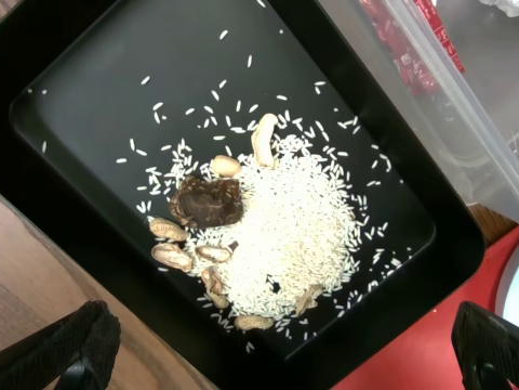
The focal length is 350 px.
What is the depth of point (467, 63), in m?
0.225
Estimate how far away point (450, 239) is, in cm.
23.8
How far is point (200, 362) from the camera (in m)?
0.215
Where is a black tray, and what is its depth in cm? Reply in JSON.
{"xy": [67, 189], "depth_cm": 21.6}
